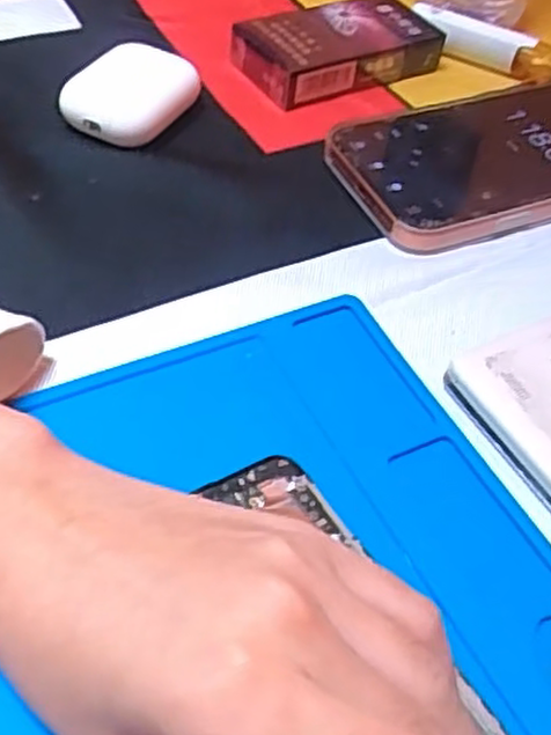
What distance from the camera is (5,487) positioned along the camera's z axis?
0.671 feet

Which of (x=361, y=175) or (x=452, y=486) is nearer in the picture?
(x=452, y=486)

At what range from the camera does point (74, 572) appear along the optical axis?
0.187 metres

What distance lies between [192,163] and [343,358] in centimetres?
12.5

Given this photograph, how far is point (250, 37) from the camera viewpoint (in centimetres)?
41.2

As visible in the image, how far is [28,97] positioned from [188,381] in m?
0.178

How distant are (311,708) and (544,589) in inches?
4.53

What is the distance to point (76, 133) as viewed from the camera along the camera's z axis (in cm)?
36.6

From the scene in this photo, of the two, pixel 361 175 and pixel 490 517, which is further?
pixel 361 175

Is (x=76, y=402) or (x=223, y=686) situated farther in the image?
(x=76, y=402)

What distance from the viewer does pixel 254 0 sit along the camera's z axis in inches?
18.53

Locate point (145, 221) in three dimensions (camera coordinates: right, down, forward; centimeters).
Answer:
(-5.1, -5.8, 33.4)

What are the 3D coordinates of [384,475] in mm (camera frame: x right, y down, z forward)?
(35, 34, 269)

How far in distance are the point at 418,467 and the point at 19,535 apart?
128mm

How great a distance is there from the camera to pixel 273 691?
15.5 cm

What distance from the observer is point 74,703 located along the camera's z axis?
177 mm

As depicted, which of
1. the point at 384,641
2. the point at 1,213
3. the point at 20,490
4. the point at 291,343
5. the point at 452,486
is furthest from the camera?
the point at 1,213

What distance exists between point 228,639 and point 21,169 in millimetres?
251

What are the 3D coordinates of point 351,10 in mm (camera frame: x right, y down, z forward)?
(39, -183, 429)

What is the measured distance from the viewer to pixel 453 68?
44.2cm

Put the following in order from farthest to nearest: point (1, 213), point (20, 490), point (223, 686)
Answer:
point (1, 213), point (20, 490), point (223, 686)

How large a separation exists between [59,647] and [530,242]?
256 mm

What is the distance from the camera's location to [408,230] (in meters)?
0.340
